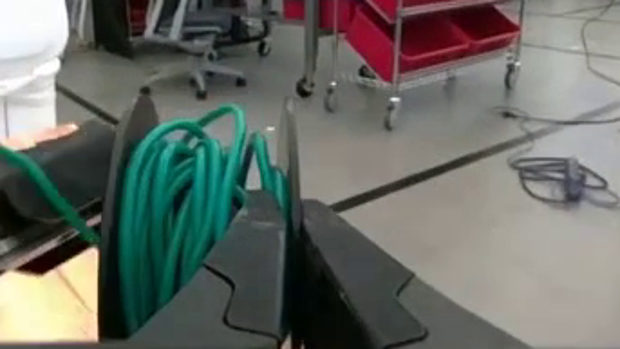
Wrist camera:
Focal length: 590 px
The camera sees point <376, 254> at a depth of 82 millimeters.
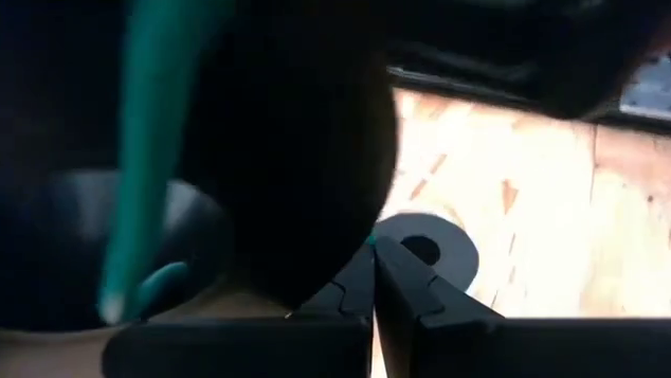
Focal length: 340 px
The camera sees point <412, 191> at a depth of 297 millimeters.
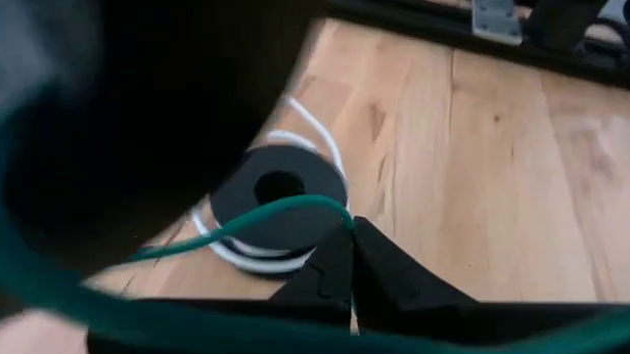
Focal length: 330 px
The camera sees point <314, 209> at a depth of 160 millimeters.
